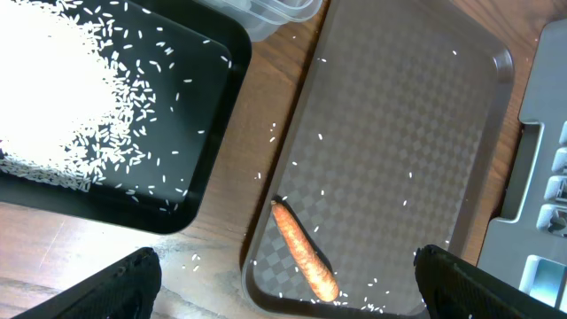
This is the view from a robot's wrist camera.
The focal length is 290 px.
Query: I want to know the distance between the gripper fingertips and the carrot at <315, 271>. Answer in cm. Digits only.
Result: 22.3
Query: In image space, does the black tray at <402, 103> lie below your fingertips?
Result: no
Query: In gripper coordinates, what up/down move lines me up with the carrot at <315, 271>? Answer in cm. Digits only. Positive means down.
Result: 16.4
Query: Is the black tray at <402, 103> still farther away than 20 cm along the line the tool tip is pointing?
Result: yes
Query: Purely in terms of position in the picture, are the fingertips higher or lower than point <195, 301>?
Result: higher
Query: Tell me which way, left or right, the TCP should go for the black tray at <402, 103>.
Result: right
